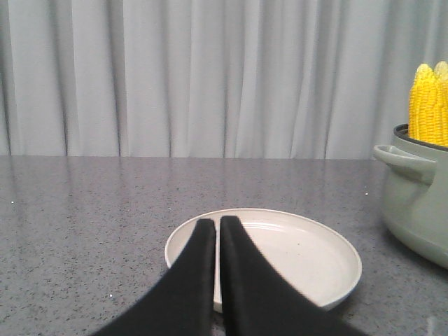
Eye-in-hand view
In 3D, how far are the fingertips from the pale green electric pot at [414, 206]? [millimetres] Number only.
325
How far is it, along the gripper's heading, from the fingertips to the cream plate at [311, 255]? [millimetres] Number only.
208
Gripper needs to face the cream plate at [311, 255]. What's the shift across and up/down? [millimetres] Number only. Count right and down as positive.
[+106, +172]
L/R offset to the corn at [428, 94] from the tips? [millimetres] Number only. Positive means right.
+263
fingertips to the corn at [428, 94], forward component along the gripper's pointing direction only? [millimetres] Number only.
317
